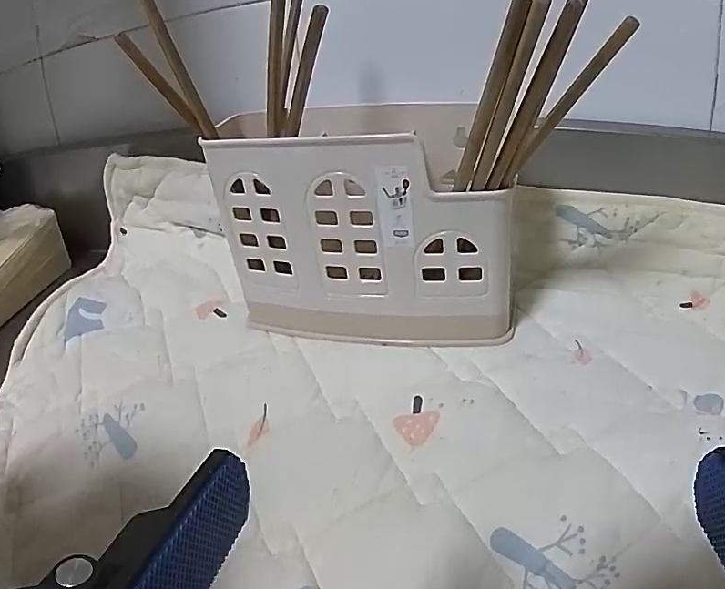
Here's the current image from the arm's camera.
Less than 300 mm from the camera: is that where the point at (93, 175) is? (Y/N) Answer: N
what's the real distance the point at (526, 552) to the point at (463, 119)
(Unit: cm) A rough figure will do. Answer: That's roughly 25 cm.
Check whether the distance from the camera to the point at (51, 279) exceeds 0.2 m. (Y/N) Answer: Y
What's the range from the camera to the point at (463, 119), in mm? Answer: The depth is 338 mm.
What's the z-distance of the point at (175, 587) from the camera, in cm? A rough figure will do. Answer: Maybe 8 cm.
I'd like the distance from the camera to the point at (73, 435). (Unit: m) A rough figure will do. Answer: Roughly 0.33 m from the viewpoint.
